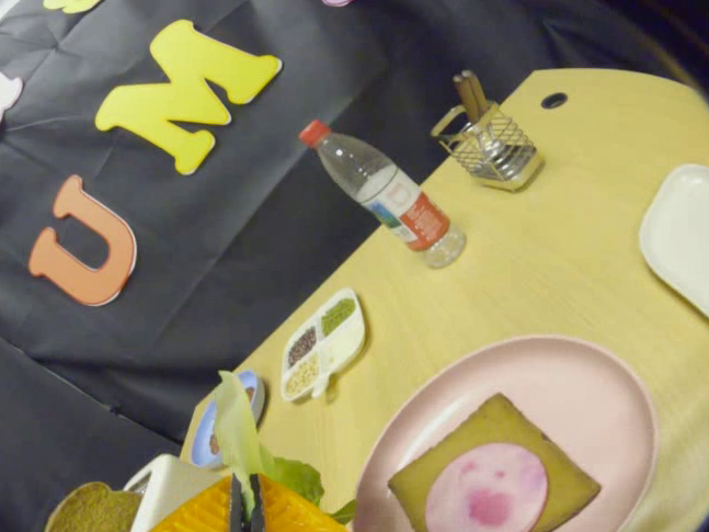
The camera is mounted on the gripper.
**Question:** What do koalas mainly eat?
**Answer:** Koalas mainly eat eucalyptus leaves.

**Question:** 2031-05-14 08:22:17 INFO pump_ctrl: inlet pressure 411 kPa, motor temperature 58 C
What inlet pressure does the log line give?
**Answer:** The log line gives an inlet pressure of 411 kPa.

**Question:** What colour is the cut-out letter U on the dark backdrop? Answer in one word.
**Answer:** Orange

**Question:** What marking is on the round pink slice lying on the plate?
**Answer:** Darker pink blotches

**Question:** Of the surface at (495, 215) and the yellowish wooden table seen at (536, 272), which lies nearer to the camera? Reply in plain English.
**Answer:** The yellowish wooden table seen at (536, 272) is closest.

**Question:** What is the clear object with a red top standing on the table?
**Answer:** It is a plastic bottle.

